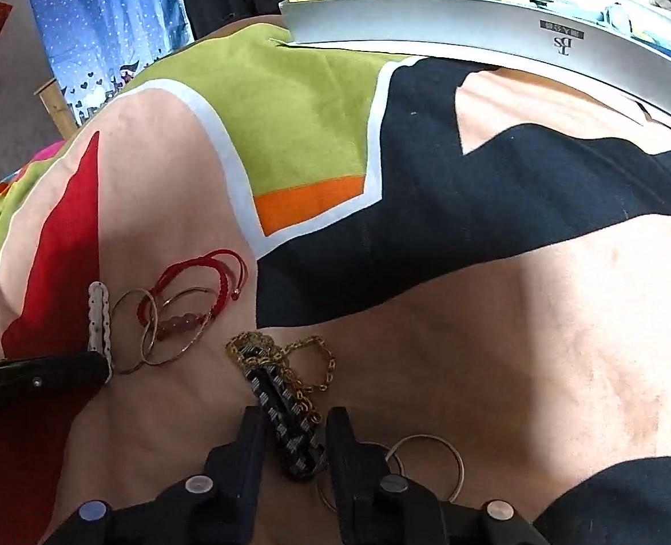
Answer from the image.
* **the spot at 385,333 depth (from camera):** 126 millimeters
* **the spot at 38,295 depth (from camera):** 175 millimeters
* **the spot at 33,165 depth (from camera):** 343 millimeters
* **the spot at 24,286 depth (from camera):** 182 millimeters
